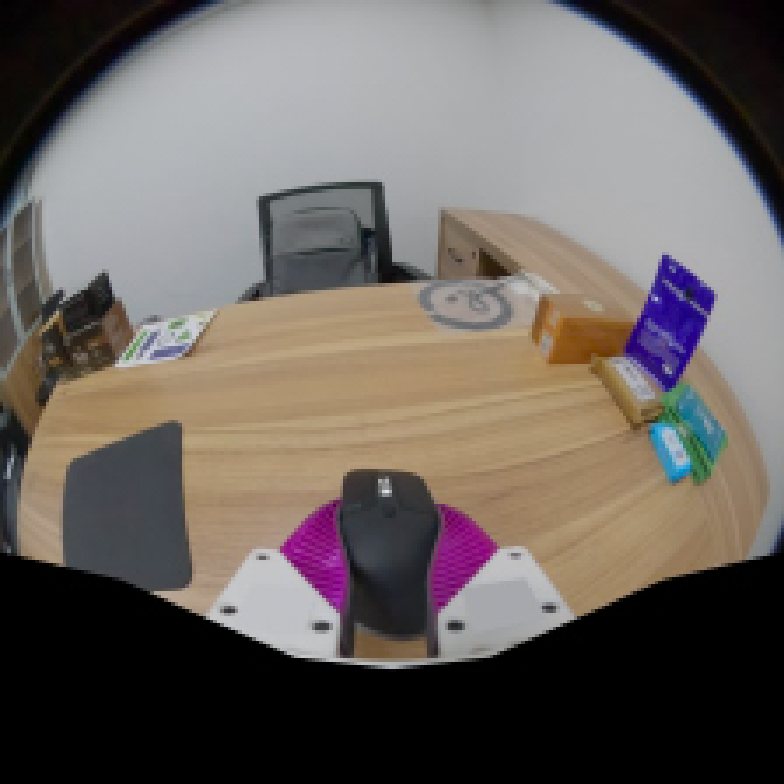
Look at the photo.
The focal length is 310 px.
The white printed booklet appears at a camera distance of 43.3 centimetres.
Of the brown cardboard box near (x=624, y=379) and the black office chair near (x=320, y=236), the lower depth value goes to the brown cardboard box.
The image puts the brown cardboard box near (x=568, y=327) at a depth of 33.9 centimetres.
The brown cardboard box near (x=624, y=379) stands 3.4 centimetres high.
